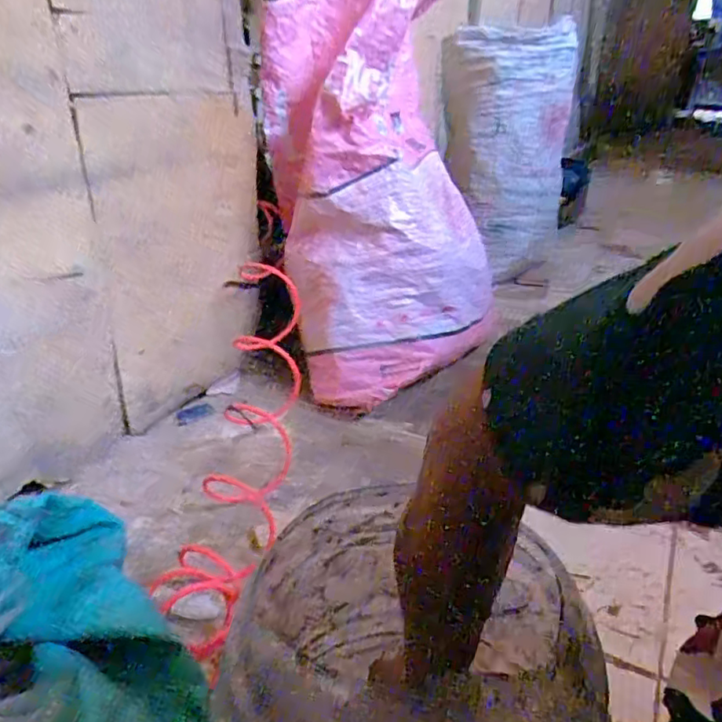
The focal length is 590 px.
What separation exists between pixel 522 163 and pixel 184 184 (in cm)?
88.9

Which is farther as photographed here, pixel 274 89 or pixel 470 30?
pixel 470 30

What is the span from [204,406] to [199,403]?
11mm

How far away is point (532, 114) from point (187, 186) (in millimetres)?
859

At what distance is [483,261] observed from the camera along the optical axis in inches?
44.48

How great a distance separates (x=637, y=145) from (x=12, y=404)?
145.8cm

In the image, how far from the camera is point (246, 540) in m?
0.801

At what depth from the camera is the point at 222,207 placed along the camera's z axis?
103.6cm

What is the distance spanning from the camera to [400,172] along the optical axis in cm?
101.3

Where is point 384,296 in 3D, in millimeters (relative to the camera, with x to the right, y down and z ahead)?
(40, -111, 1022)

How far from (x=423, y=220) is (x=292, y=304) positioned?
0.286m

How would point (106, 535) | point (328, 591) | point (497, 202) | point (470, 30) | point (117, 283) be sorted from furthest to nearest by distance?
point (497, 202)
point (470, 30)
point (117, 283)
point (106, 535)
point (328, 591)

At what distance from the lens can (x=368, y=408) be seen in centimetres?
106.5

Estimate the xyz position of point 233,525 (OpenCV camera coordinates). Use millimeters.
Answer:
(-178, 229, 821)

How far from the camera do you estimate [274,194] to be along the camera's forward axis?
115.0cm

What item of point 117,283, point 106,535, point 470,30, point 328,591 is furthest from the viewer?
point 470,30

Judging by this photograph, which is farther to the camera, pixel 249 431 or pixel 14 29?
pixel 249 431

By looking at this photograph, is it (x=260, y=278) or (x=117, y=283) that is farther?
(x=260, y=278)

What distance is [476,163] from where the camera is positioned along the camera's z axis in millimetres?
1555

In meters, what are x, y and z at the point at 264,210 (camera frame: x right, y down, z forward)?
(-0.184, -0.288, 1.143)

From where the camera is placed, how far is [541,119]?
1.409 m

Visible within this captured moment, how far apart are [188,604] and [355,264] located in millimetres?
588

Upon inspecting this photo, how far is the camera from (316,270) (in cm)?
107.0
